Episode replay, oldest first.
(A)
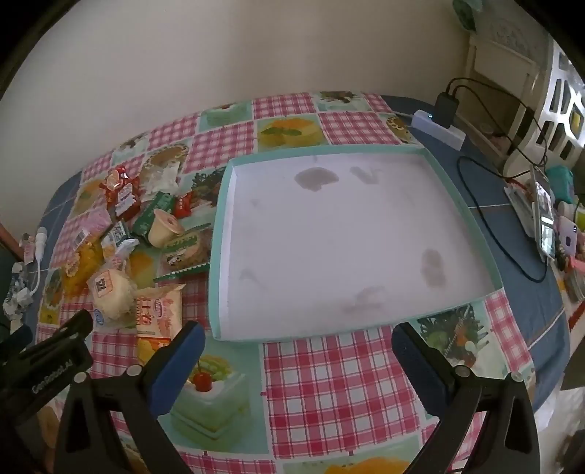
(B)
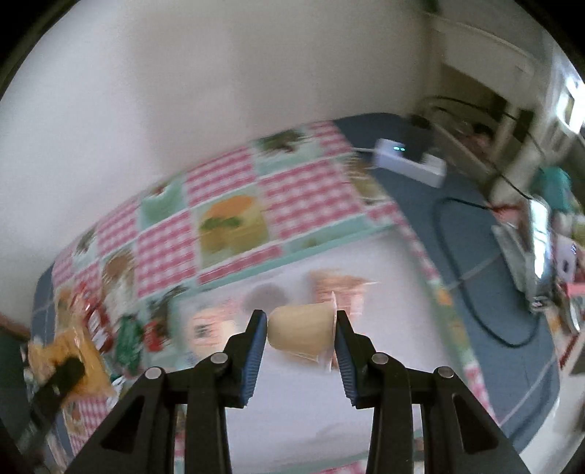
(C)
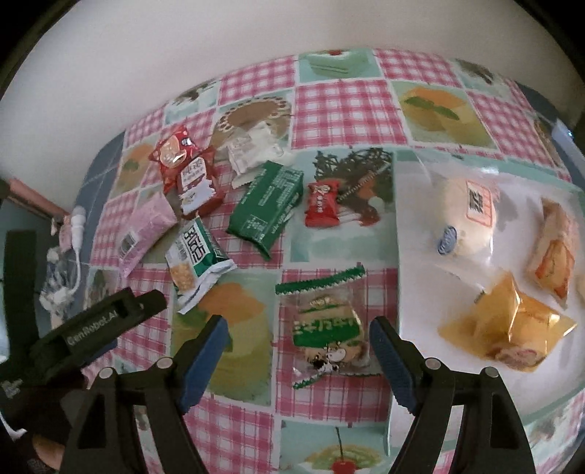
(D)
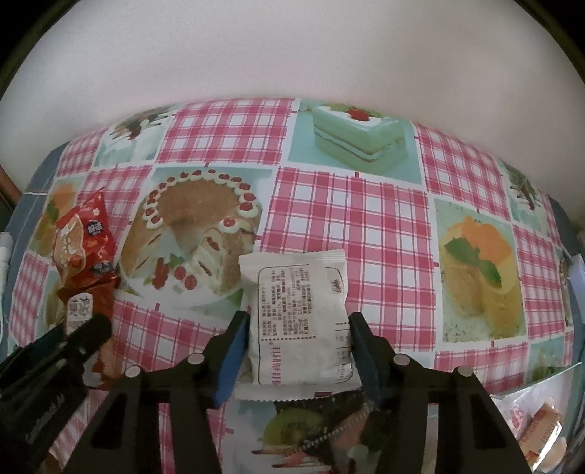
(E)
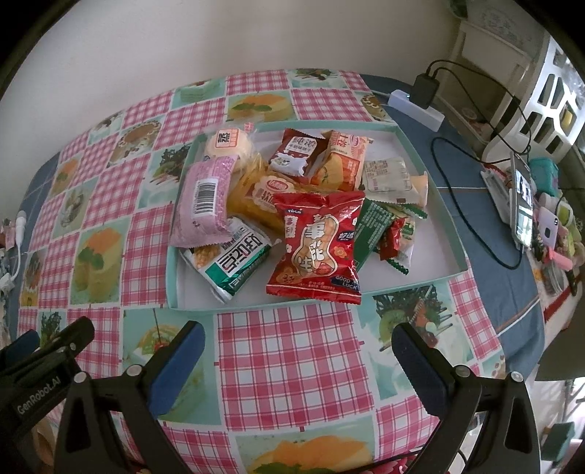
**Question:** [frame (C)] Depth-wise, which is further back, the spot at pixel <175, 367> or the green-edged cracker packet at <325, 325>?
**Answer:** The green-edged cracker packet at <325, 325>.

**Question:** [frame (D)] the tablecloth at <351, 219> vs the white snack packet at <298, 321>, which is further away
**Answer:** The tablecloth.

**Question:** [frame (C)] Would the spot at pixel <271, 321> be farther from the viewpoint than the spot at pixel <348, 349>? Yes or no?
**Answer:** Yes.

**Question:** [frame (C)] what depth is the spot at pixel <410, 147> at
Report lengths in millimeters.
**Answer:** 184 mm.

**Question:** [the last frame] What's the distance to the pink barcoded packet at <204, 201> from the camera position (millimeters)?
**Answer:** 173 mm.

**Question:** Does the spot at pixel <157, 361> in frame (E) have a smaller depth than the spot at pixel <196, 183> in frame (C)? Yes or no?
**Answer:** Yes.

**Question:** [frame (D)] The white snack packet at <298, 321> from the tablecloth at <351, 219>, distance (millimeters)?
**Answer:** 81 mm.

